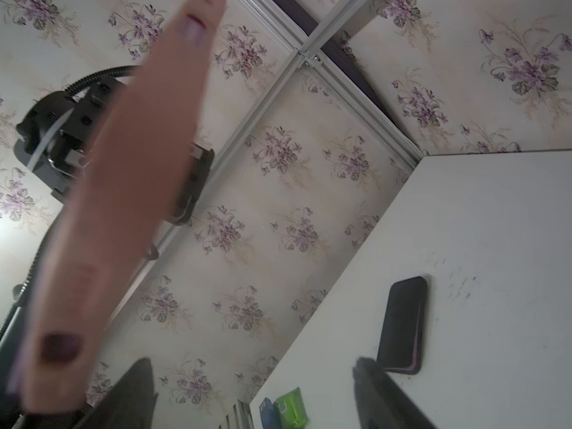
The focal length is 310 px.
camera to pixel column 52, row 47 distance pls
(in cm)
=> Approximately 56.8 centimeters.
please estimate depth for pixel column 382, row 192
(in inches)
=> Somewhere near 33.3 inches.
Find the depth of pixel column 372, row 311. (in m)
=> Looks like 0.619 meters.
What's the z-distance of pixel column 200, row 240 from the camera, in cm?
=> 72.2 centimeters, roughly.
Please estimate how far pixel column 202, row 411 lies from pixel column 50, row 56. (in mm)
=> The distance is about 842 millimeters.
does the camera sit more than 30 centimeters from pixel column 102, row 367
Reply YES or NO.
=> YES.
